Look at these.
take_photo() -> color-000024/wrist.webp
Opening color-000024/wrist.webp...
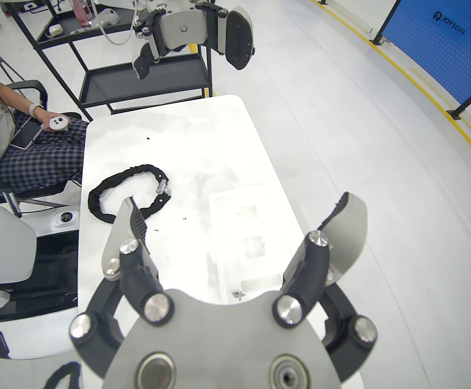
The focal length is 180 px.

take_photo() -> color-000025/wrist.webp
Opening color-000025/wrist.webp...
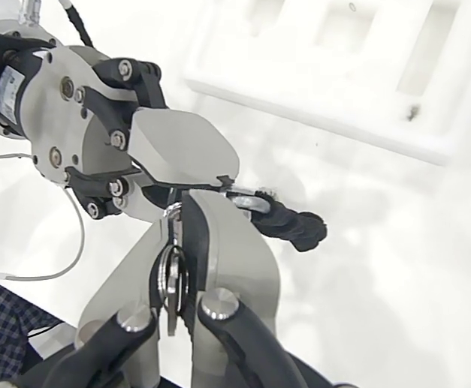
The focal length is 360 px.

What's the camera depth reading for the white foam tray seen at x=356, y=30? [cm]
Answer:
40.3
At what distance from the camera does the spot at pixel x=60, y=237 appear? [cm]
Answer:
51.4
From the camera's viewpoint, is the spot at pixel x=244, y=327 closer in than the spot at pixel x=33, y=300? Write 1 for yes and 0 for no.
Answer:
1
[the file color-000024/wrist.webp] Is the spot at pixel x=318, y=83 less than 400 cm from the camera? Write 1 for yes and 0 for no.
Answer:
1
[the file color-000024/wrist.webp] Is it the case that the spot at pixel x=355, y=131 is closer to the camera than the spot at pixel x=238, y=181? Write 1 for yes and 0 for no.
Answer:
0
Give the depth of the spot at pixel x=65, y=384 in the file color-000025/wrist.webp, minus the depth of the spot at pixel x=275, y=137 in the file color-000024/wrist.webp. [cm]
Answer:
-131.4
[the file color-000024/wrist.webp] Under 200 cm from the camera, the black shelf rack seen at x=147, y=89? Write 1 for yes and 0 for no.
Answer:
1
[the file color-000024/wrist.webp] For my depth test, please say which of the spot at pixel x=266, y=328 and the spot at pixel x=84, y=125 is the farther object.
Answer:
spot at pixel x=84, y=125
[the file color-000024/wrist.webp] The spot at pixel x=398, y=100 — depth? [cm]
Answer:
166.4
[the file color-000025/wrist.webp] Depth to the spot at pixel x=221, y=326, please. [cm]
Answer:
8.1
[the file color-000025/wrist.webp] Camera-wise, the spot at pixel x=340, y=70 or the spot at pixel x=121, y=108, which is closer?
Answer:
spot at pixel x=121, y=108
